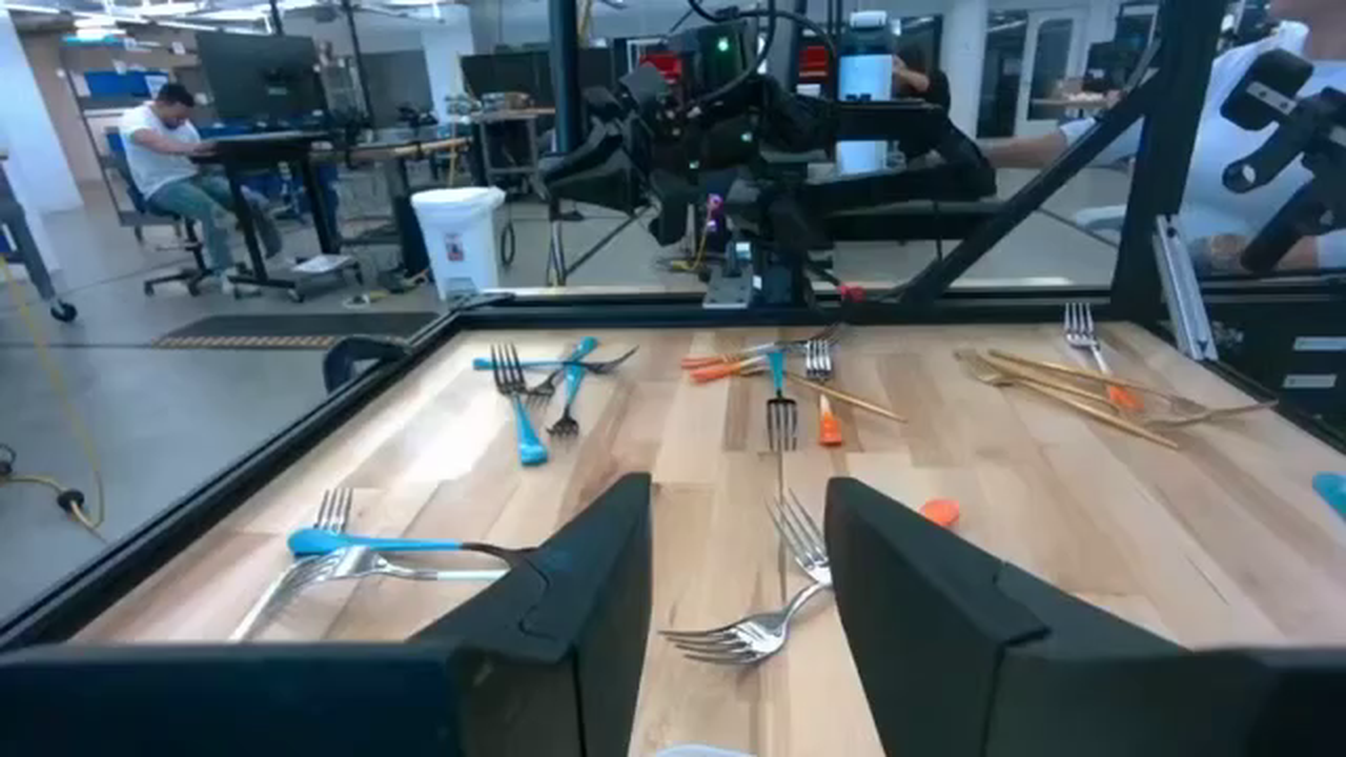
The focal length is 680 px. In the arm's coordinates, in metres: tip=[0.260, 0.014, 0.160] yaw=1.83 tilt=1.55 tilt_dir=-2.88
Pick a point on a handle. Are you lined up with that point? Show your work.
Handle: at (531, 448)
Going straight down, the gripper lands: below the image
Offset right in the image ≈ -0.128 m
Offset up in the image ≈ 0.349 m
Image right, in the arm's axes = (cos(yaw), sin(yaw)) = (cos(1.83), sin(1.83)) = (-0.256, 0.967)
Image up, in the arm's axes = (-sin(yaw), cos(yaw)) = (-0.967, -0.256)
Move = offset right × image right + offset up × image up = -0.128 × (-0.256, 0.967) + 0.349 × (-0.967, -0.256) = (-0.305, -0.213) m
New position = tip + move = (0.260, 0.014) + (-0.305, -0.213) = (-0.045, -0.199) m
Length of the move = √((-0.305)² + (-0.213)²) = 0.372 m
Lined up (within 0.02 m)? 0.372 ≥ 0.02, so no
